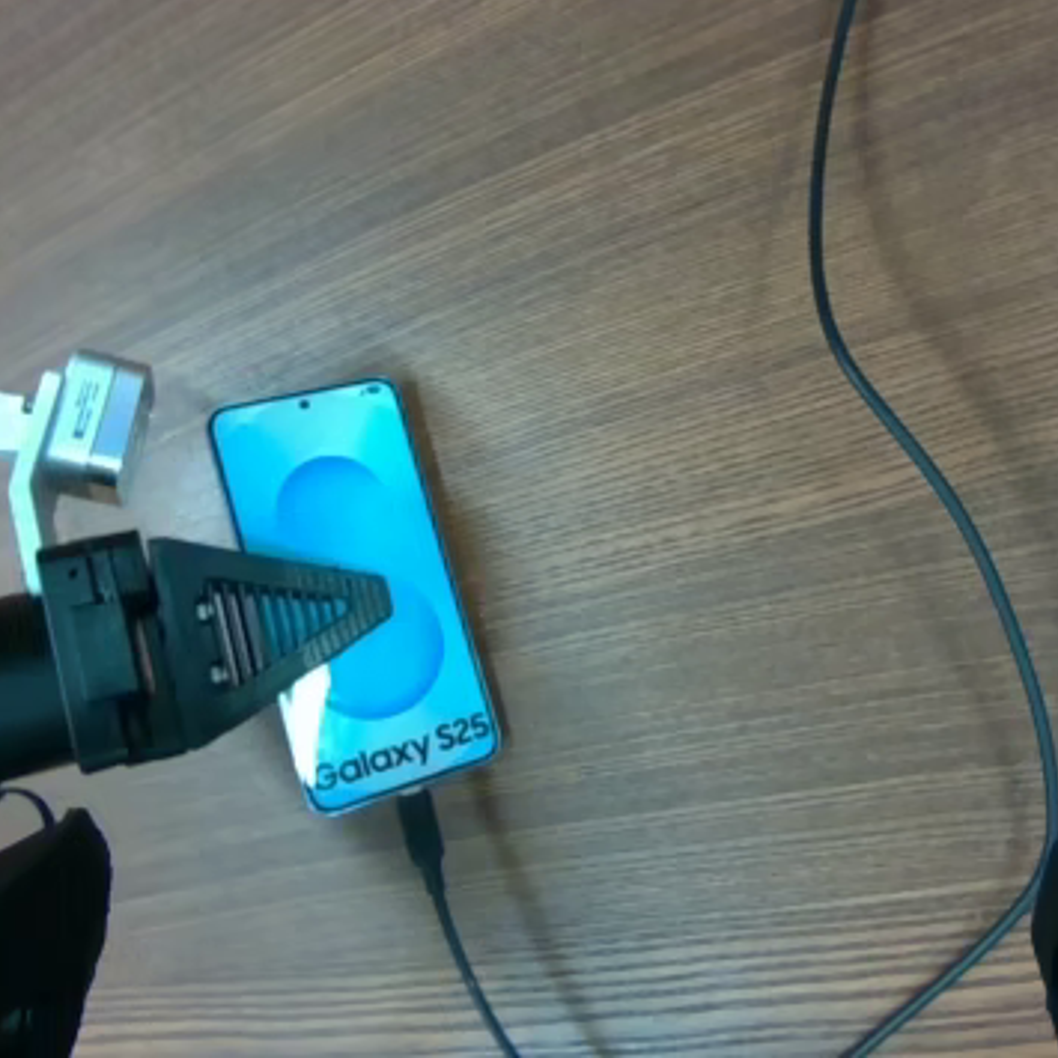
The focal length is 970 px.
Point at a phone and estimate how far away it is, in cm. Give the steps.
Position in the image: (391, 725)
Opposite edges: (291, 397), (410, 788)
Apparent size = sqrt((410 - 291)^2 + (788 - 397)^2) = 409 px
Actual size: about 14.6 cm
Depth = focal length * actual size / apparent size = 970 * 14.6 / 409 = 34.6 cm
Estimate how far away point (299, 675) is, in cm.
30.4
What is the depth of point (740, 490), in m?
0.320
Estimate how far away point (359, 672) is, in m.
0.339
